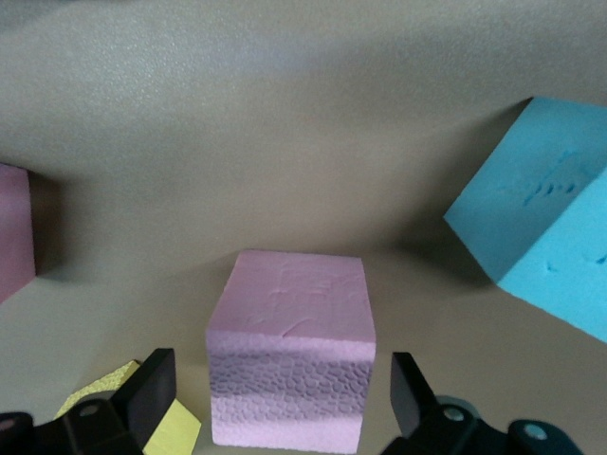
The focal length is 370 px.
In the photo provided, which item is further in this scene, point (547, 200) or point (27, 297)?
point (27, 297)

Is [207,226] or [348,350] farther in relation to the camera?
[207,226]

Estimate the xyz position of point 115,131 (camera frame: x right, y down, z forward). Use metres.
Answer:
(-0.085, -0.044, 0.162)

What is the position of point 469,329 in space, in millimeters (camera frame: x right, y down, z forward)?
(89, 53, 198)

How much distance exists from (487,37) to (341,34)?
0.185 feet

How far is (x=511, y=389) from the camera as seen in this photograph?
0.214m

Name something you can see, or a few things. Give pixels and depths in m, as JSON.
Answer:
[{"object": "pink block", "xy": [289, 355], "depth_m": 0.129}]

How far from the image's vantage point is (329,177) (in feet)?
0.547

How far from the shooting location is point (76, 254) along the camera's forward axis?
18.9 cm

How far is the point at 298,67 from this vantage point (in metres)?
0.148

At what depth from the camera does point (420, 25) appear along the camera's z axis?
14.0 centimetres

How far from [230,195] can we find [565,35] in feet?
0.492

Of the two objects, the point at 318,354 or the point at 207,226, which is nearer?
the point at 318,354

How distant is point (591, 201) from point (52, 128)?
20.7 cm

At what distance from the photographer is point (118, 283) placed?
0.641ft

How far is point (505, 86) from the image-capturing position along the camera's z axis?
0.485 feet

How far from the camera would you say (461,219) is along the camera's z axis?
0.157m

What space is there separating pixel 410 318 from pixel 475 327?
36 mm
